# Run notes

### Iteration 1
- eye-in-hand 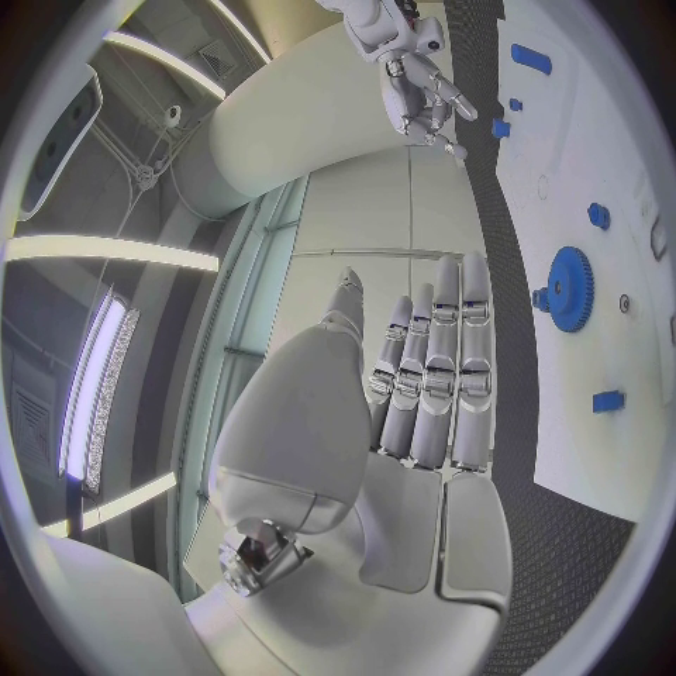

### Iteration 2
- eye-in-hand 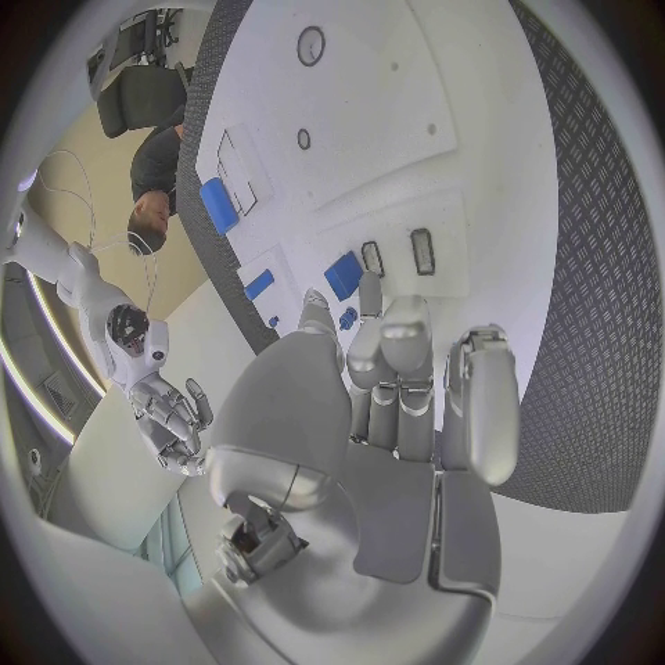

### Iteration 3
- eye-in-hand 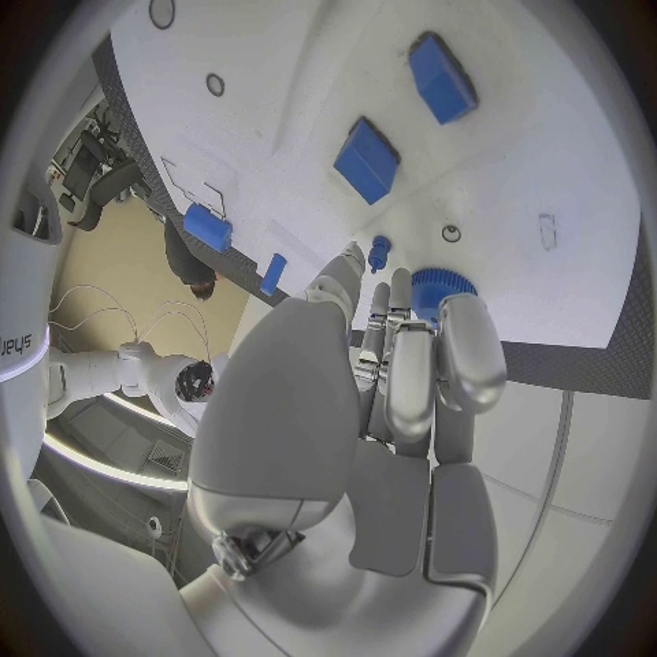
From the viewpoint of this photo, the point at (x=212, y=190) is 0.11 m away.
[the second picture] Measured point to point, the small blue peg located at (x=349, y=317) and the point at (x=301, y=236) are 0.08 m apart.
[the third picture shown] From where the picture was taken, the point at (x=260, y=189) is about 0.13 m away.
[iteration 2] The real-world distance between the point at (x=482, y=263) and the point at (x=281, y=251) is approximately 0.19 m.
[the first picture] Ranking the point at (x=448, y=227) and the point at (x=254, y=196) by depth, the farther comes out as the point at (x=254, y=196).
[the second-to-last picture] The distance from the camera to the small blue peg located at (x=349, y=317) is 0.18 m.
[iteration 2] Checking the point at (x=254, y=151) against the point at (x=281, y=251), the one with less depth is the point at (x=254, y=151).
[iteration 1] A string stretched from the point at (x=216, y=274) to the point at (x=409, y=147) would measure 1.96 m.
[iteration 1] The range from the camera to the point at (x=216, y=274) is 1.50 m.
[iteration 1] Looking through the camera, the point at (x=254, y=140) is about 1.11 m away.
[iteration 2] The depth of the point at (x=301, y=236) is 0.17 m.
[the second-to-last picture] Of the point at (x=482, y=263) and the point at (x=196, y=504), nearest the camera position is the point at (x=482, y=263).
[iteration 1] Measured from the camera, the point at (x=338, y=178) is 1.54 m away.
